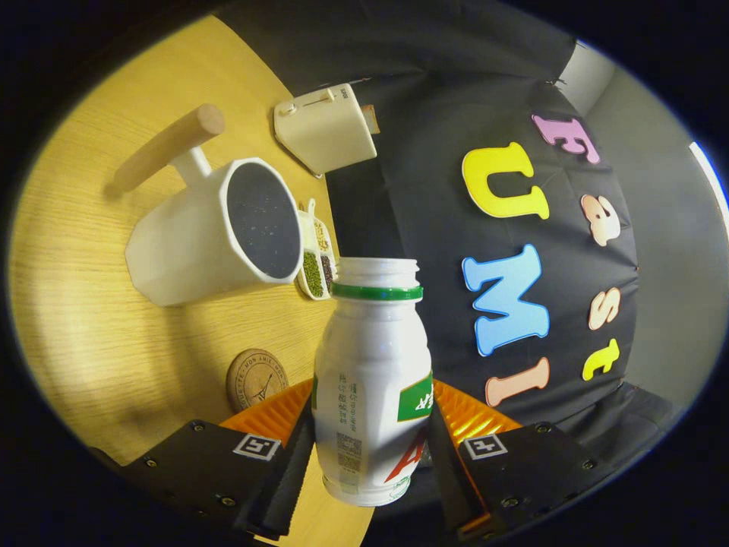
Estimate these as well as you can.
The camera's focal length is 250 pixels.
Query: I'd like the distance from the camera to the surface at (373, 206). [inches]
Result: around 27.2 in
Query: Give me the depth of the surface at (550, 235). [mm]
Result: around 596 mm
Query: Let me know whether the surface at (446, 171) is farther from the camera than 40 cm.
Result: yes
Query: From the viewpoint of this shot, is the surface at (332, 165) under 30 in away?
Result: yes
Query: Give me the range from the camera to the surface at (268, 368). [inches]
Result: around 8.4 in
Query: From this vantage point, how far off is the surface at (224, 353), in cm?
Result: around 17.0 cm
